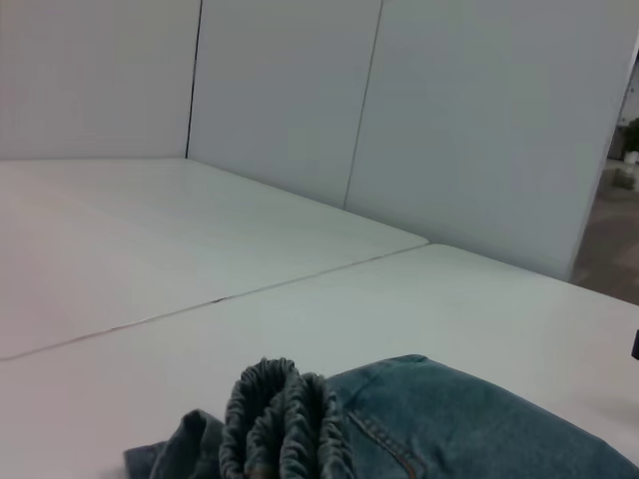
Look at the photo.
Measured in 3D, the distance from the spot at pixel <555, 96> to the spot at pixel <167, 62> is 74.7 cm.
Of the spot at pixel <286, 147> and the spot at pixel <21, 429>, the camera is farther from the spot at pixel <286, 147>.
Between the spot at pixel <446, 165> and the spot at pixel <167, 62>, the one lying at greater depth is the spot at pixel <167, 62>.
The spot at pixel <77, 420> is at a depth of 37.4 cm.
The 3D distance between the spot at pixel <21, 429> and the spot at pixel <446, 165> comes to 76.6 cm.
A string stretched from the spot at pixel <532, 355> to the spot at pixel <77, 420> would measure 41.0 cm.
From the viewpoint of this photo, the spot at pixel <532, 355> is 58.3 cm away.
The spot at pixel <555, 96> appears at a camera distance of 86.3 cm.
